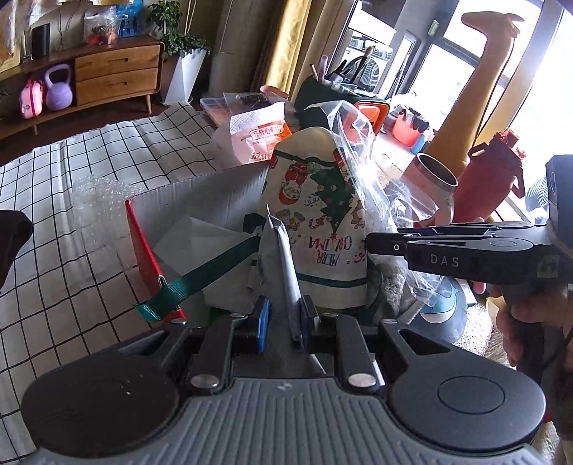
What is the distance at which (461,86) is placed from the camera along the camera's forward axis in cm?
196.6

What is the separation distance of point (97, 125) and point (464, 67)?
318.2 cm

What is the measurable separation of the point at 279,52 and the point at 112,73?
3.215ft

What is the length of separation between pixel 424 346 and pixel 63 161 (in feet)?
1.788

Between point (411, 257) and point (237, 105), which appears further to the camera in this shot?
point (237, 105)

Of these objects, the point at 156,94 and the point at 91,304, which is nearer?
the point at 91,304

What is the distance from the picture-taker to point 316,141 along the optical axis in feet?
0.844

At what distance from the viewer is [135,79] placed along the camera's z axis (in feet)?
3.850

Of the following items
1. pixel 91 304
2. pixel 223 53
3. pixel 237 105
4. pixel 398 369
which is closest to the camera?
pixel 398 369

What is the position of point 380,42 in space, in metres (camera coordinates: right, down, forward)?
(0.789, -1.596, 1.651)

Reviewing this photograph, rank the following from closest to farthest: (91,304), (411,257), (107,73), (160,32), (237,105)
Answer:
(411,257), (91,304), (237,105), (107,73), (160,32)

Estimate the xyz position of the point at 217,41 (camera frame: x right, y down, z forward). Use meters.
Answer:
(-0.438, -1.296, 1.378)

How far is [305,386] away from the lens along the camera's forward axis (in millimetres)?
59

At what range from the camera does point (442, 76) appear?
2.102 m

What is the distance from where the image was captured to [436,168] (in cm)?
41.1

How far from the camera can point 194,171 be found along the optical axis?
1.316 ft

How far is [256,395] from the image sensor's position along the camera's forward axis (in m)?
0.056

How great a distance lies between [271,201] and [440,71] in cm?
301.7

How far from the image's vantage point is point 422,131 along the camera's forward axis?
7.404 ft

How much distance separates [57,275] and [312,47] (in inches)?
69.03

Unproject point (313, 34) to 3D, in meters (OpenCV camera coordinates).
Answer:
(0.181, -1.256, 1.302)

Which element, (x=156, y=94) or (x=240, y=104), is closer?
(x=240, y=104)

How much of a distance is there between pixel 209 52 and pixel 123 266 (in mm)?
1701
